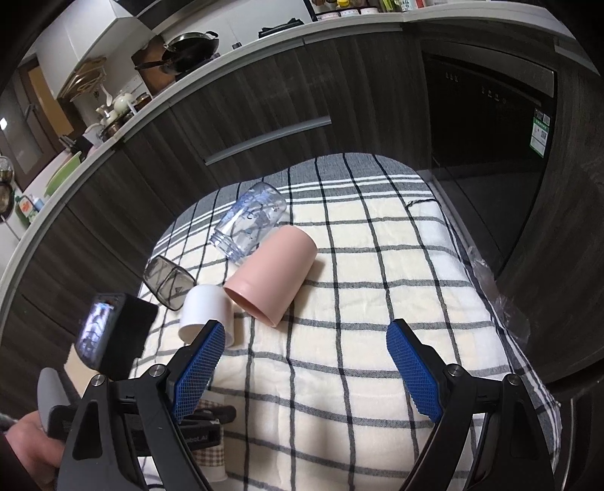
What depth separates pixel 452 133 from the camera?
0.581 metres

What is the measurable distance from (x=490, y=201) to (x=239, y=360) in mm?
709

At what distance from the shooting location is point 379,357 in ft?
0.695

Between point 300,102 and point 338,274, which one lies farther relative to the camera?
point 300,102

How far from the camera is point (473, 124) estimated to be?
43.2cm

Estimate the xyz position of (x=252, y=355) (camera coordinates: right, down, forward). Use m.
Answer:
(-0.061, 0.113, 0.256)

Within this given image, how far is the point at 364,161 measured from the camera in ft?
1.393

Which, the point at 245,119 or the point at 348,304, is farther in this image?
the point at 245,119

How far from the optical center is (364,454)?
153 mm

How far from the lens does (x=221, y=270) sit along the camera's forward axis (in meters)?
0.367

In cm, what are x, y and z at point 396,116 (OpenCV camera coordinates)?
(37.1, -57.8, 75.3)

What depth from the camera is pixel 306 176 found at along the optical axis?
451 mm

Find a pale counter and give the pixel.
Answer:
[211,64]

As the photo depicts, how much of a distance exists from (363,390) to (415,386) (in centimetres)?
14.2

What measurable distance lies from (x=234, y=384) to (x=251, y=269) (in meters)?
0.138

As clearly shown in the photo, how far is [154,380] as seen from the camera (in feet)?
0.209

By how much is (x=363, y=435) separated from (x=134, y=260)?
114.9 centimetres

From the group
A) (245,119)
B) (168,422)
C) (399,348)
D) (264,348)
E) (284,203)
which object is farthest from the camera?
(245,119)
